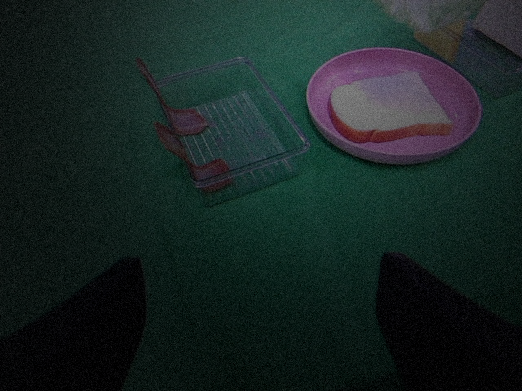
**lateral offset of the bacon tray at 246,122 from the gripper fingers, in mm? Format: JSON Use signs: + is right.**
{"right_mm": -12}

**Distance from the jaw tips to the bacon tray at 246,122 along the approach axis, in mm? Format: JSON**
{"result_mm": 420}

